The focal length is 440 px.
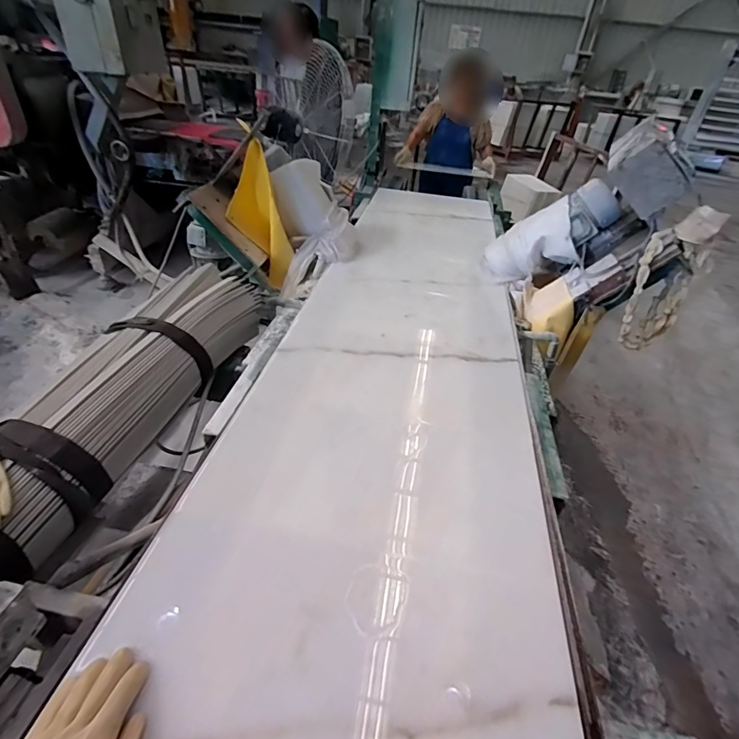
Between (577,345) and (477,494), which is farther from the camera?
(577,345)

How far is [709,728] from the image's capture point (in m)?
1.177

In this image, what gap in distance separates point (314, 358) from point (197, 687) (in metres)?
0.659

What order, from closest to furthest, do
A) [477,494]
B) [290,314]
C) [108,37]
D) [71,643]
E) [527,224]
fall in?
[71,643] → [477,494] → [290,314] → [527,224] → [108,37]

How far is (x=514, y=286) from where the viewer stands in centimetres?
148.4

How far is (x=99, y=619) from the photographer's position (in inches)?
22.55

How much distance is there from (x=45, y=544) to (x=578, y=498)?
163.4 cm

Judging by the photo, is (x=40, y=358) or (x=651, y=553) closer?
(x=651, y=553)

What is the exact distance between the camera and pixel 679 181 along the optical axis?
1112 millimetres

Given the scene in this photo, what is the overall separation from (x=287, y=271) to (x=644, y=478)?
166.6 centimetres

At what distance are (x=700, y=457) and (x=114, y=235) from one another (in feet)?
10.485

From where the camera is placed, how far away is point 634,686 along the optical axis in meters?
1.206

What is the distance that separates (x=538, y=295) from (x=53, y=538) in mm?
1448

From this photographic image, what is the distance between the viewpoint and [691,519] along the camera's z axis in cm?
170.2

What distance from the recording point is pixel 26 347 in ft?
7.289

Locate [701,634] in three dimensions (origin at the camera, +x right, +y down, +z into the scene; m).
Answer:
(1.045, 0.833, 1.378)

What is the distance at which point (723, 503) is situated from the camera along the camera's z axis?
5.713 feet

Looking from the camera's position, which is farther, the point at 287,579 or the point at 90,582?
the point at 90,582

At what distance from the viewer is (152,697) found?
0.511m

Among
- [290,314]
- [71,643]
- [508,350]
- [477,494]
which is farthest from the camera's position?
[290,314]

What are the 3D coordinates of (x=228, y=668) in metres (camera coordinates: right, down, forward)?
(-0.176, 0.373, 0.554)

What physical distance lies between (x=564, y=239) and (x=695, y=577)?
124.2 cm

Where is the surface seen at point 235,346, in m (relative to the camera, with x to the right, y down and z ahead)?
(-0.382, -0.068, 1.254)
